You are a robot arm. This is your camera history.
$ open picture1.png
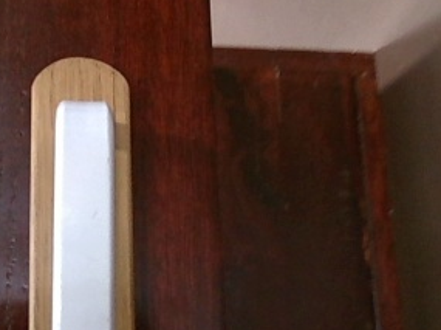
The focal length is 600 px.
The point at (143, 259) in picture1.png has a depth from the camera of 17.0 cm.
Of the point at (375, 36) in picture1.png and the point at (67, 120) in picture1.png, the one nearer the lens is the point at (67, 120) in picture1.png.
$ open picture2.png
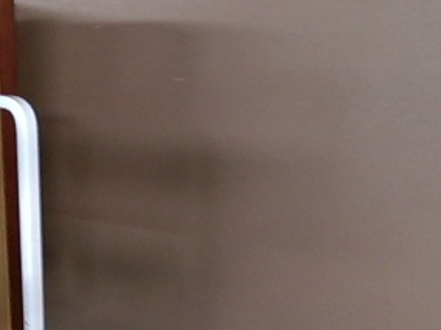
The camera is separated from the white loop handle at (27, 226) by 35.5 cm.
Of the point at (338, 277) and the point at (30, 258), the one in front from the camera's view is the point at (30, 258).
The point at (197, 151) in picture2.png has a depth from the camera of 47.0 cm.
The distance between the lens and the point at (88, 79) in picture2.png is 48.7 cm.
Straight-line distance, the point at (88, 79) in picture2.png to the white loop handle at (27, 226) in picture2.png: 17.0 cm.
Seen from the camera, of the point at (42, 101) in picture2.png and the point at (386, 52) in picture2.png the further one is the point at (42, 101) in picture2.png.
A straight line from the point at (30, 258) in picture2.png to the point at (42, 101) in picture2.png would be 18.5 cm long.
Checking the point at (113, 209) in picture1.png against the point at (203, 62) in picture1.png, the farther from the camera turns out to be the point at (203, 62) in picture1.png.
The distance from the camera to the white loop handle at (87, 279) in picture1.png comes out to 14.1 cm.
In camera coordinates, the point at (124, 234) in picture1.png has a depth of 16.0 cm.
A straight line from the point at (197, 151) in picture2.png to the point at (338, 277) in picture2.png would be 14.1 cm long.
